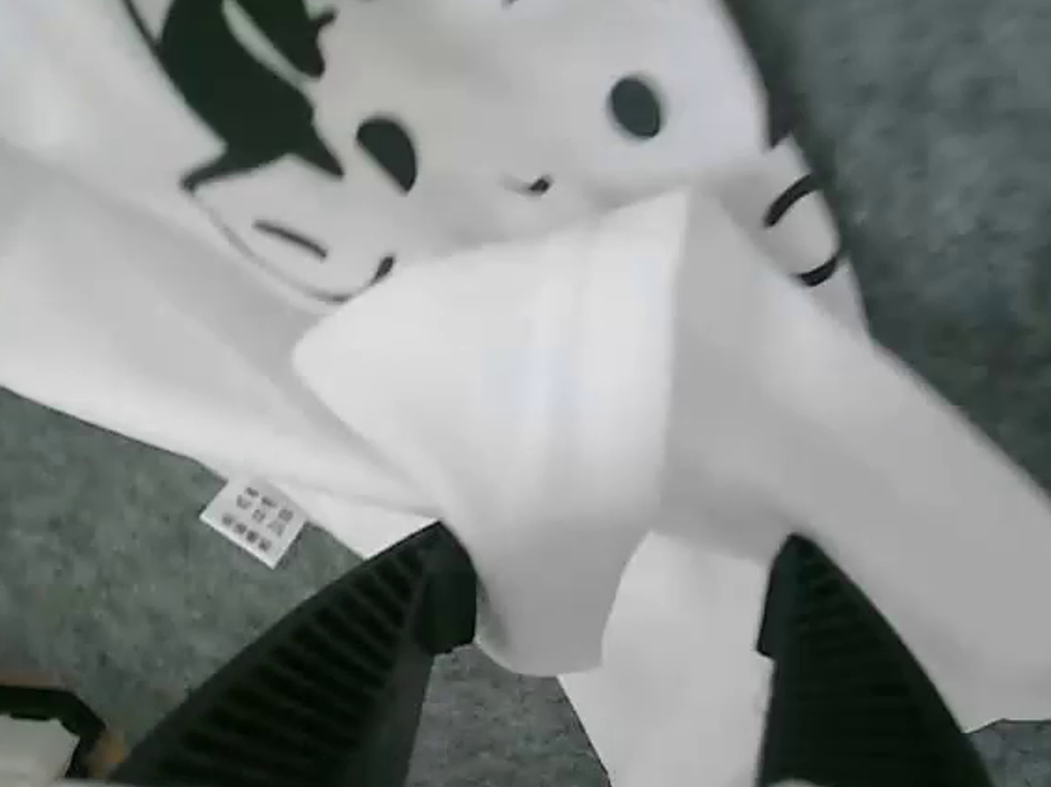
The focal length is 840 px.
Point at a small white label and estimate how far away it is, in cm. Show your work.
Location: (248, 512)
Edges: (219, 491), (292, 542)
Size in the image = √((292 − 219)² + (542 − 491)²) = 89 px
True size ≈ 2.1 cm
Depth = focal length × true size ÷ size in the image = 840 × 2.1 ÷ 89 = 19.8 cm
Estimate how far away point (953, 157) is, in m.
0.14
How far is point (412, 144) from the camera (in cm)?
14.4
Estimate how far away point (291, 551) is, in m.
0.20
